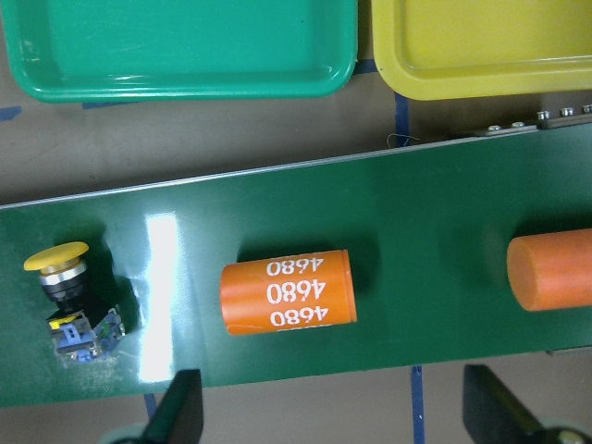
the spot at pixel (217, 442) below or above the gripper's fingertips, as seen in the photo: below
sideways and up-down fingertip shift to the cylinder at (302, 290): 0.4 inches to the left, 0.4 inches up
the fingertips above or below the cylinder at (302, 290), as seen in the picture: below
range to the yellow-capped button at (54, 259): 10.5 inches
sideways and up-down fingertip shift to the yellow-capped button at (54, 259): 6.5 inches to the left, 1.0 inches up
